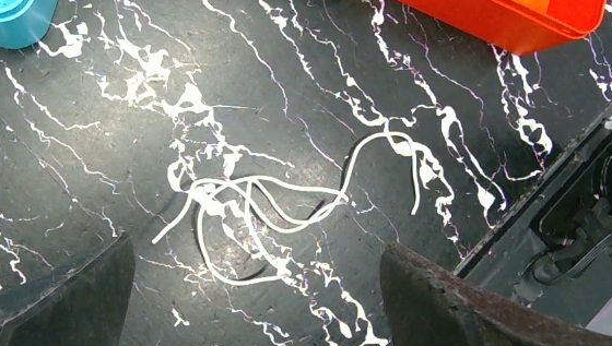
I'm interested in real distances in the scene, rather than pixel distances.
point-to-point distance the spot at pixel <545, 98>–the spot at pixel <2, 217> = 44 cm.
viewer distance to the spot at pixel <33, 326> = 8 cm.
3D dist the spot at pixel <458, 16> to the spot at pixel <465, 21> = 1 cm.
proximity winner the spot at pixel <2, 217> vs the spot at pixel <465, 21> = The spot at pixel <2, 217>.
